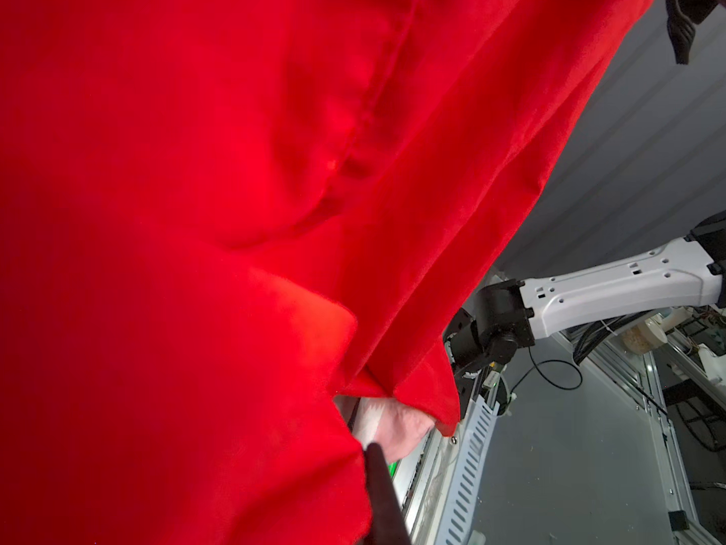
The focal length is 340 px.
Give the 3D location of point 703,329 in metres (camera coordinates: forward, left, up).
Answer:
(1.006, -0.996, -0.156)

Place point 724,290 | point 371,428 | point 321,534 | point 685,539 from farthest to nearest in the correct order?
point 685,539 → point 724,290 → point 371,428 → point 321,534

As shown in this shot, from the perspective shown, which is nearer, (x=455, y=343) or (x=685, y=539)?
(x=455, y=343)

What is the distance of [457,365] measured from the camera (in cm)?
52.1

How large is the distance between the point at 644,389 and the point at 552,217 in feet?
1.53

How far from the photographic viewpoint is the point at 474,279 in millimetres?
174

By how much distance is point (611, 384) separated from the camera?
0.74 meters

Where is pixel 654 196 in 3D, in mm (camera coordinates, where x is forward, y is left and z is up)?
(614, -523, 128)

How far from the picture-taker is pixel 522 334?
17.50 inches

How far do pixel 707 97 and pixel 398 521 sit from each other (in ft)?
2.47

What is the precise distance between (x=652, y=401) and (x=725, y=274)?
1.973 ft

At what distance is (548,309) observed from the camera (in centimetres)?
42.6

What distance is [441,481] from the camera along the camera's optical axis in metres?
0.42

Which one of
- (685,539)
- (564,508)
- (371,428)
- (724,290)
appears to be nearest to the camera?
(371,428)

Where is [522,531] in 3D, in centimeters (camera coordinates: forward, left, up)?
(43.6, -20.2, -30.7)

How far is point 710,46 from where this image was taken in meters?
0.49

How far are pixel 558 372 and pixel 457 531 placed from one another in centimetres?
39.8

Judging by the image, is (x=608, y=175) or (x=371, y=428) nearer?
(x=371, y=428)

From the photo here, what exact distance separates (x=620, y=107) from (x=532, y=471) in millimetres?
561

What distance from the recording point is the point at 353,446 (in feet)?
0.30

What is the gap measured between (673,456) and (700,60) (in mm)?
694

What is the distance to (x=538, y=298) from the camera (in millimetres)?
436

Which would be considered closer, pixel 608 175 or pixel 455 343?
pixel 455 343
